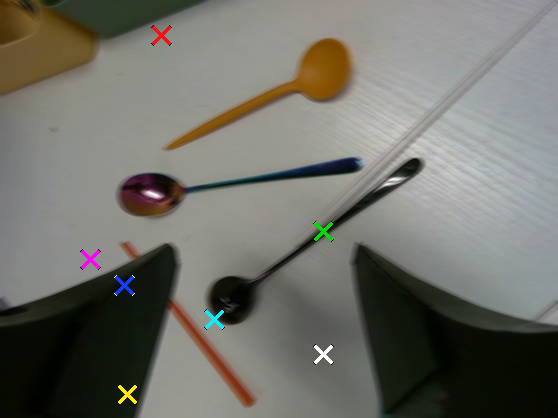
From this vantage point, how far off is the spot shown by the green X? 26.1 cm
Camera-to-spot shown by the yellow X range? 10.1 cm
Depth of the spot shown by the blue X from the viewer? 9.8 cm
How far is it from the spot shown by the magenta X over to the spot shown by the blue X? 29.1 cm
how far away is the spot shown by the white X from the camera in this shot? 26.7 cm
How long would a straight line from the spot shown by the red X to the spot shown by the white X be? 31.2 cm
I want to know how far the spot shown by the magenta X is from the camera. 34.7 cm
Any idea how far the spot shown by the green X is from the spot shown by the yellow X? 18.3 cm
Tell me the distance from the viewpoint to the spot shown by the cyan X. 29.9 cm
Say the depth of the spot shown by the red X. 30.9 cm
